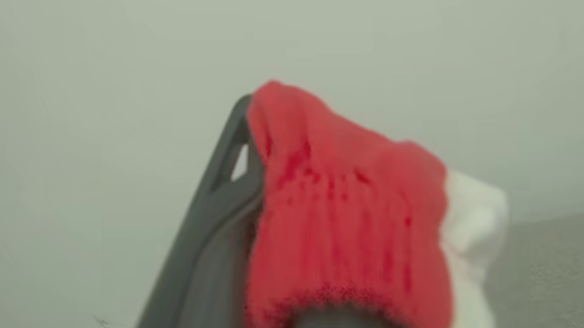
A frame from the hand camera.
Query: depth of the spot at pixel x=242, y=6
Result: Around 76.7 cm.
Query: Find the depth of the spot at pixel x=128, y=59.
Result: Close to 79.9 cm.
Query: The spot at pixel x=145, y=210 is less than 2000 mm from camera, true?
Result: yes
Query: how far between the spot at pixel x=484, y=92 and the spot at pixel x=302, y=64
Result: roughly 25.9 cm
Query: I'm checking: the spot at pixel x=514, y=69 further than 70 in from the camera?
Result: no
